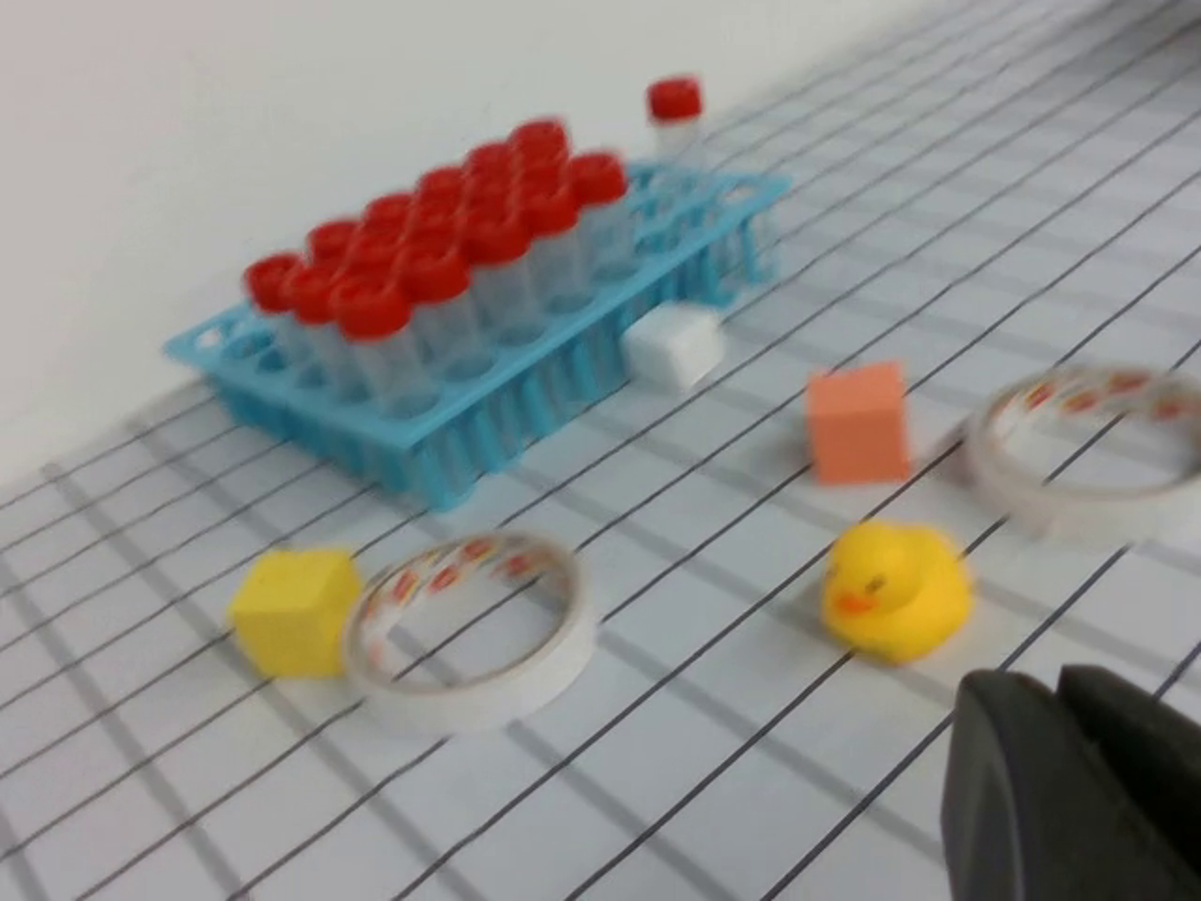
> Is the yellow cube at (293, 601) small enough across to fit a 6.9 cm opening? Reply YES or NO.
YES
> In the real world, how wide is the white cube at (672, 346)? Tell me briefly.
Approximately 5.0 cm.
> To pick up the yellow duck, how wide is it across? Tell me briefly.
I'd say 5.0 cm.
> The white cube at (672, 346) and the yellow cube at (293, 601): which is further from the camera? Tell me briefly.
The white cube.
